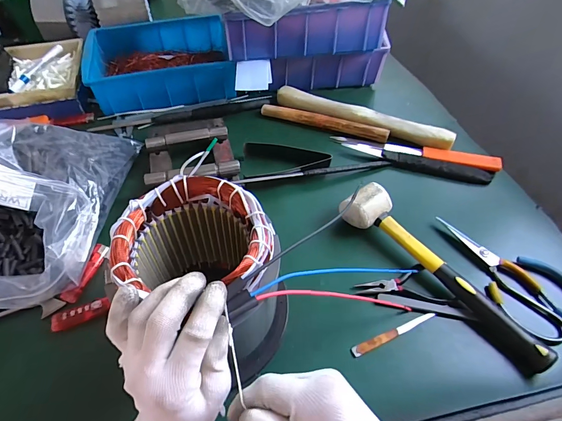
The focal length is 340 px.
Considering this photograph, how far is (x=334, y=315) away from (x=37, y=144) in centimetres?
48.3

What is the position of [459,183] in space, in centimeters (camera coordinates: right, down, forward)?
(29.0, -4.3, 57.5)

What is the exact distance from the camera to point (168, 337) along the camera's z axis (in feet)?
0.708

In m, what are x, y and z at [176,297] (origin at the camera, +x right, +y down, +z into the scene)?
(-0.071, 0.059, 0.222)

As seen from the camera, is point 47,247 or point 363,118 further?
point 363,118

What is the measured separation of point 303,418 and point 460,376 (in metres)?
0.280

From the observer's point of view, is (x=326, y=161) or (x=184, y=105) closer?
(x=326, y=161)

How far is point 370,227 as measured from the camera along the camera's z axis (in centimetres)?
49.5

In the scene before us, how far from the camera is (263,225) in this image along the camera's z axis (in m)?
0.293

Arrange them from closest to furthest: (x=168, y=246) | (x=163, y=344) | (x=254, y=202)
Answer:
(x=163, y=344), (x=254, y=202), (x=168, y=246)

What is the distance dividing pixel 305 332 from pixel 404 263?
172 mm

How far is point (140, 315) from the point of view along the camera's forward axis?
223mm

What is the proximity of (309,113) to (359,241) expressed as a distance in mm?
270

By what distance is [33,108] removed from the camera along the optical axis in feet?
2.030

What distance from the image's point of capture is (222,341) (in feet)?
0.765

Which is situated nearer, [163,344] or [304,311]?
[163,344]

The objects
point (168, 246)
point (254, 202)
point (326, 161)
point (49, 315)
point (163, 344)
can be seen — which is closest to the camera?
point (163, 344)

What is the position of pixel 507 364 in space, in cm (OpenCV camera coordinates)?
(25.7, 17.6, 40.4)

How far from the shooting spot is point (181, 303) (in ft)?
0.726

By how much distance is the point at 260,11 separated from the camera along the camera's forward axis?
48.6 centimetres

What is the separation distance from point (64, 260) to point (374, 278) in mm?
393

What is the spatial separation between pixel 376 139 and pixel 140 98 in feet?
1.509

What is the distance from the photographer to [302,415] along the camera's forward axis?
19.9 cm
